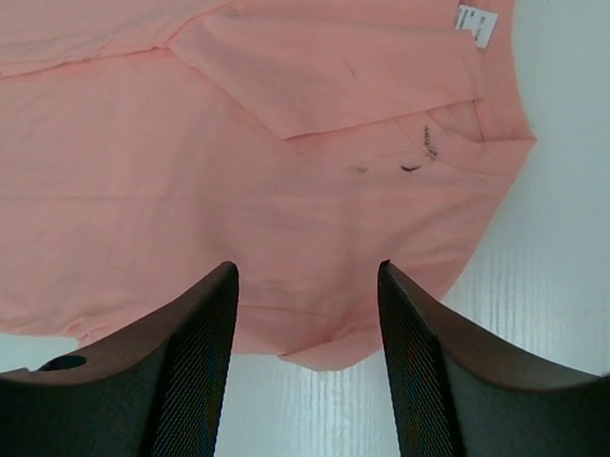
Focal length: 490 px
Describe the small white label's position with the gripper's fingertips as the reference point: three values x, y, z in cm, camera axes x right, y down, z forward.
10.5, -13.7, 15.3

